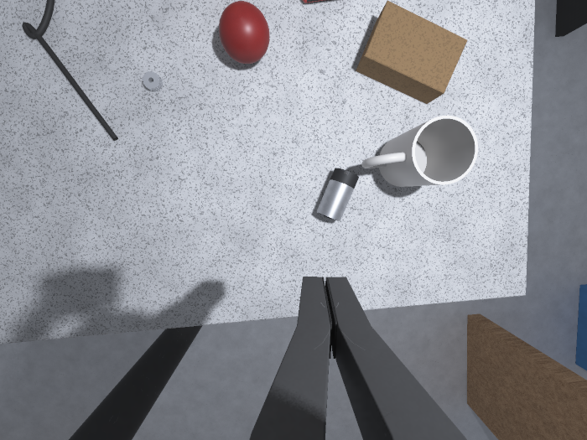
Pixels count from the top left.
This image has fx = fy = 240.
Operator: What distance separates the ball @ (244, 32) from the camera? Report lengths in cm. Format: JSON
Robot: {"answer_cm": 24.7}
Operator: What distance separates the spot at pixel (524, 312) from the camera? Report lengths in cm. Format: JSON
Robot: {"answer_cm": 117.6}
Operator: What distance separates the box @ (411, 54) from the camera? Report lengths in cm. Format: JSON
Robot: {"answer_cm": 27.2}
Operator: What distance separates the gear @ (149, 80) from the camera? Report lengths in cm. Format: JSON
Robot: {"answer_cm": 29.4}
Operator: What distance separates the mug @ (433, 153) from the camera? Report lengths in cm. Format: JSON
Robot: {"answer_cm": 30.2}
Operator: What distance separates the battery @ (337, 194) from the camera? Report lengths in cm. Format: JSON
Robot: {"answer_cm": 29.1}
